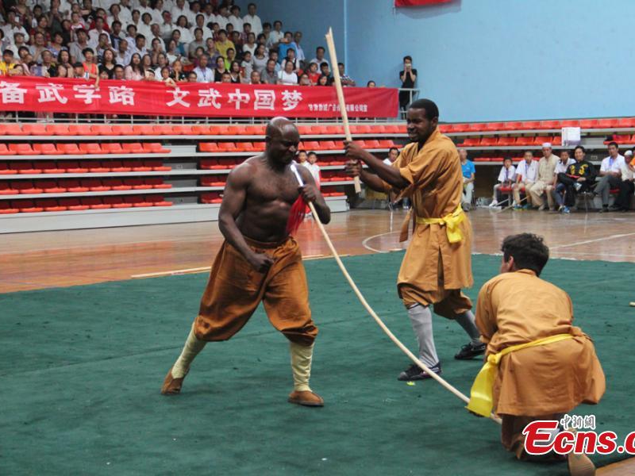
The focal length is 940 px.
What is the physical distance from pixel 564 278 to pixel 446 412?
202 inches

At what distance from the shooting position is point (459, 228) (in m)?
5.99

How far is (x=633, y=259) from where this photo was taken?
37.3 ft

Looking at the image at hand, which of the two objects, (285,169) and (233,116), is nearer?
(285,169)

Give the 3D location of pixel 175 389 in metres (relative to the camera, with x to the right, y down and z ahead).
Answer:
(-0.81, 0.87, 5.42)

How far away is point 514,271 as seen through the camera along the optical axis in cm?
432

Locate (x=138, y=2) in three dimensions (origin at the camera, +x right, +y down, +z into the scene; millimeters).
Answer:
(-4337, -5702, 22928)

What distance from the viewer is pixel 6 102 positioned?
17643 mm

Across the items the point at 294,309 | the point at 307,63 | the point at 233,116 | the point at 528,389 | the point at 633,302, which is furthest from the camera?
the point at 307,63

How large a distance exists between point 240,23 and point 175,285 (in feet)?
52.6

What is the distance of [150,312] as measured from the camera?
8169 mm

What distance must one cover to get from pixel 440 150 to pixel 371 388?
1517 mm

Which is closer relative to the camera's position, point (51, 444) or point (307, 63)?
point (51, 444)

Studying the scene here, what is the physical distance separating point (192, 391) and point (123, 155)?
1449 cm

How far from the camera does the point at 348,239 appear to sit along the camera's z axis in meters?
14.9

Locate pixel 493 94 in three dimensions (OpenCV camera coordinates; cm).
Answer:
(441, -359, 2365)

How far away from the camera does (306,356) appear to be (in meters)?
5.25

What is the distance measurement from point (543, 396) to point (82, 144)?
1629cm

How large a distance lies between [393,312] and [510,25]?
16.6 meters

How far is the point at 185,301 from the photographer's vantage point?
345 inches

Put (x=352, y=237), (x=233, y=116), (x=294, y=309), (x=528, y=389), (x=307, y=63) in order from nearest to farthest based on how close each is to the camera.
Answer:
(x=528, y=389) < (x=294, y=309) < (x=352, y=237) < (x=233, y=116) < (x=307, y=63)

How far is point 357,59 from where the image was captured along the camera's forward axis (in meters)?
26.5

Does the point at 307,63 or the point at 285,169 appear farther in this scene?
the point at 307,63
